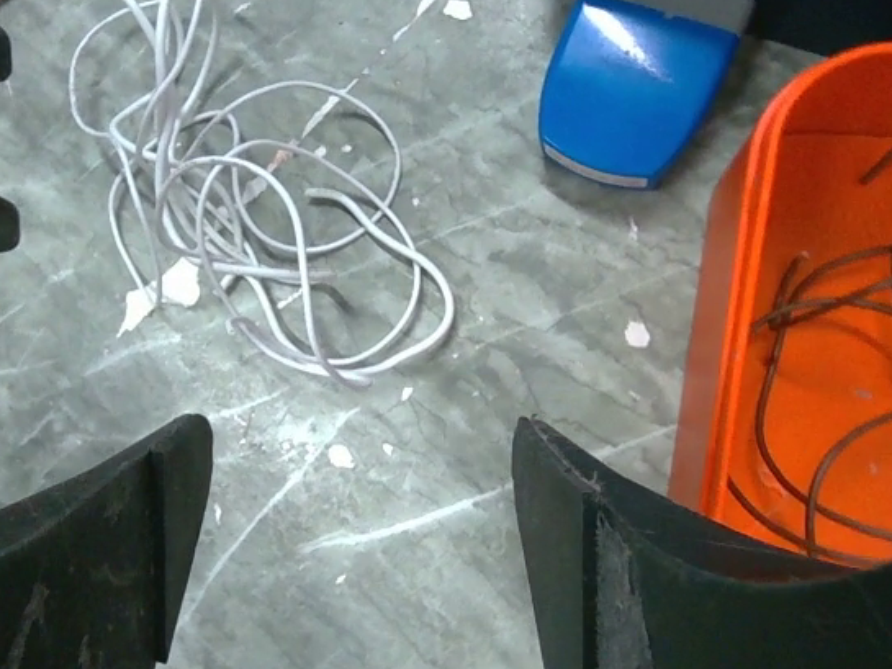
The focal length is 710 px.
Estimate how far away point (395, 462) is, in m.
0.216
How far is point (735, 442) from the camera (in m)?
0.186
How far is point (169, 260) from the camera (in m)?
0.240
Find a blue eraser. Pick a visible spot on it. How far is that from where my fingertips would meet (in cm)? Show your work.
Where the fingertips would meet: pixel (360, 434), depth ≈ 14.9 cm
Blue eraser: pixel (657, 22), depth ≈ 18.0 cm
Forward = object depth - fingertip depth = 18.0 - 14.9 = 3.1 cm
Right of the fingertips ≈ 7.4 cm
Down from the fingertips ≈ -10.1 cm
Straight-line distance = √(forward² + right² + down²) = √(3.1² + 7.4² + (-10.1)²) = 12.9 cm
